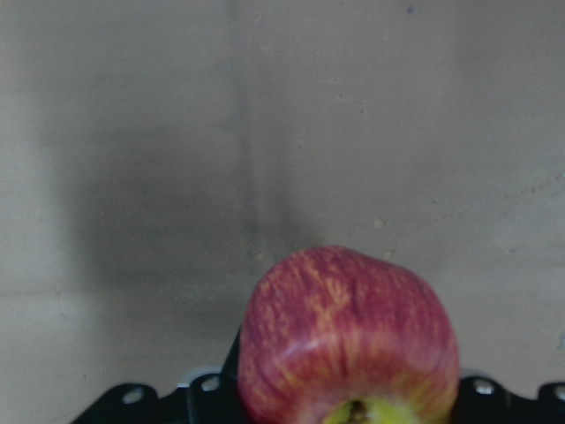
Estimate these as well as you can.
In this picture, how far from the camera is the spot at pixel 99,176?
A: 9.2 inches
B: 4.3 inches
C: 13.5 inches
D: 6.3 inches
Answer:
D: 6.3 inches
Does the spot at pixel 184,84 appear closer to the camera than the spot at pixel 292,313 in this picture?
A: No
B: Yes
Answer:
A: No
The spot at pixel 253,375 and the spot at pixel 159,282: which of them is farther from the lens?
A: the spot at pixel 159,282
B: the spot at pixel 253,375
Answer:
A: the spot at pixel 159,282
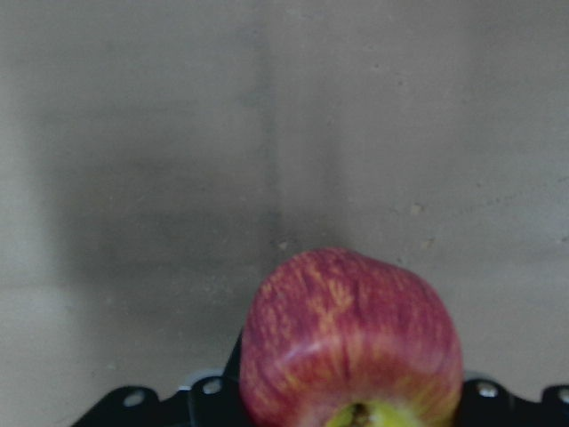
In this picture, how far from the camera is the spot at pixel 302,243?
A: 8.9 inches
B: 6.0 inches
Answer:
B: 6.0 inches
Does the spot at pixel 396,310 appear closer to the camera than the spot at pixel 368,209 in this picture?
A: Yes
B: No
Answer:
A: Yes
The spot at pixel 485,30 and the spot at pixel 269,360: which of them is farther from the lens?
A: the spot at pixel 485,30
B: the spot at pixel 269,360
Answer:
A: the spot at pixel 485,30
